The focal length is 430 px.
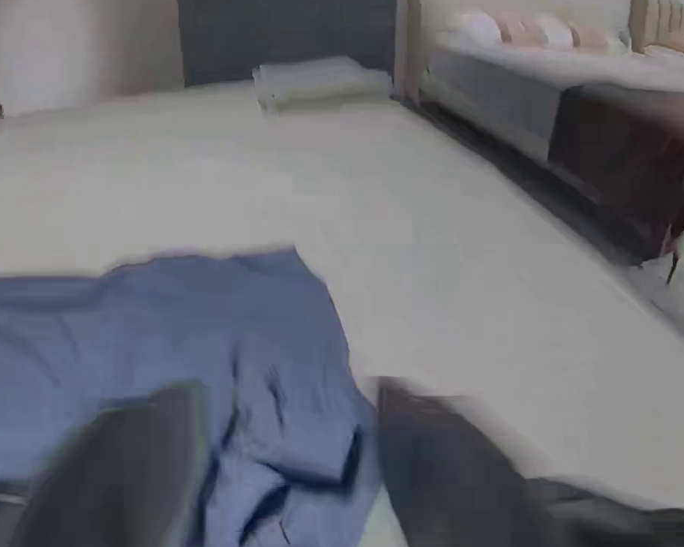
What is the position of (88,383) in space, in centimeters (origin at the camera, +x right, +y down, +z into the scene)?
(-18.3, 8.9, 27.4)

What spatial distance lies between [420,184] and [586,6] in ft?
10.666

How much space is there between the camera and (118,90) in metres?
2.286

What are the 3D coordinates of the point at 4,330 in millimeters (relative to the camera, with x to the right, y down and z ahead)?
(-299, 66, 304)

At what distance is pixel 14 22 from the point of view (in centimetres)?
178.9

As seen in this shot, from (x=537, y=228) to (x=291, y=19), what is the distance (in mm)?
2473

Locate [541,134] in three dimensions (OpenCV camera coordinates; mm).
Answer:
(850, -542, 1599)

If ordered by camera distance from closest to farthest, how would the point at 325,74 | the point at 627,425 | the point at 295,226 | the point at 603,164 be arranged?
the point at 627,425
the point at 295,226
the point at 325,74
the point at 603,164

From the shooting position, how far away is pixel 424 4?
7.506ft

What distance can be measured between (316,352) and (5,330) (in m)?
0.280

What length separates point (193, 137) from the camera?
728 millimetres

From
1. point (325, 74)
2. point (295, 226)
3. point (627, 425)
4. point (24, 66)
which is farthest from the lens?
point (24, 66)

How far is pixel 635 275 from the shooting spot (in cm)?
128.4

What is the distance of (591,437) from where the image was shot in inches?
10.52

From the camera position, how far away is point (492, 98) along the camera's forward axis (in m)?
1.905

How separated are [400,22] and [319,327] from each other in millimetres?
2825

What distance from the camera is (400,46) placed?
263.1 centimetres

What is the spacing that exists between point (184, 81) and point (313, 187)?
233.6cm

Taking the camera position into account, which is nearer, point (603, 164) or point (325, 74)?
point (325, 74)

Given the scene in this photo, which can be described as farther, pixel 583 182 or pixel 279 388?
pixel 583 182

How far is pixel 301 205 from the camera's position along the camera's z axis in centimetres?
52.0

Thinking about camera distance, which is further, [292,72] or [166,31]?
[166,31]

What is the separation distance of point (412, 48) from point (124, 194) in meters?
2.596
